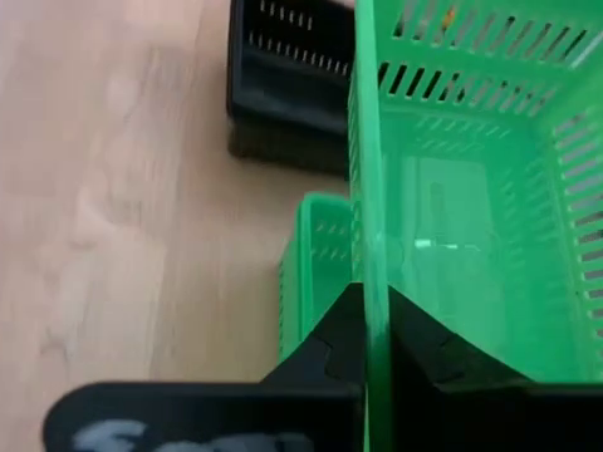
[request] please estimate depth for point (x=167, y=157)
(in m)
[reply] About 0.250 m.
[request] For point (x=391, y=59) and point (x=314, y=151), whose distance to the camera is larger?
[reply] Point (x=314, y=151).
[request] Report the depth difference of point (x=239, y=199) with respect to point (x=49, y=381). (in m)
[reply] About 0.077 m.
